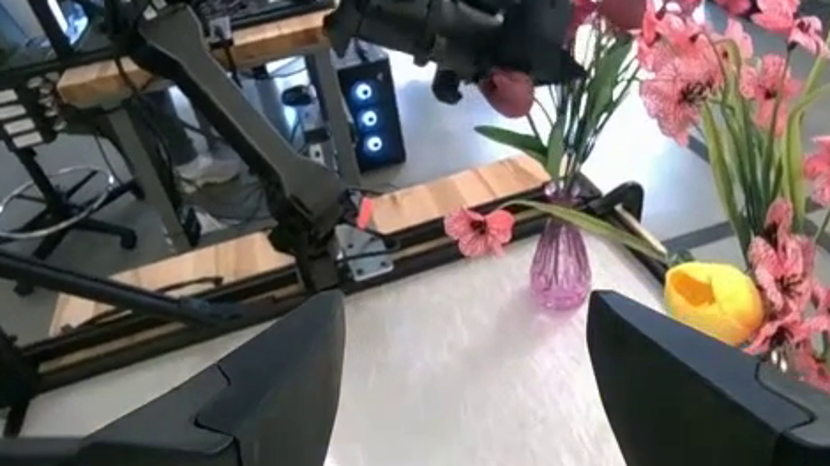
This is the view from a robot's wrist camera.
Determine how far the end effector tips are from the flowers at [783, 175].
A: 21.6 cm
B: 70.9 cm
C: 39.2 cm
A

